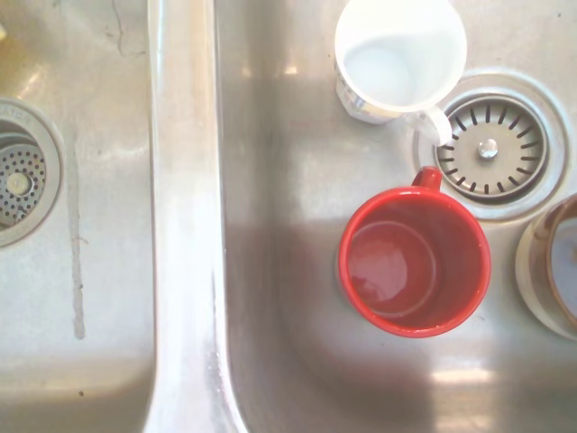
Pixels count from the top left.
Would you say the white mug near column 401, row 58 lies more than 0.9 meters from where the camera is? Format: JSON
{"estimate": false}
Tell me the distance from the viewpoint to the red mug. Report lengths in m. Format: JSON
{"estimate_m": 0.416}
Which would the camera see as farther away: the spot at pixel column 419, row 406 or the spot at pixel column 160, row 409? Format: JSON
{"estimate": "spot at pixel column 419, row 406"}
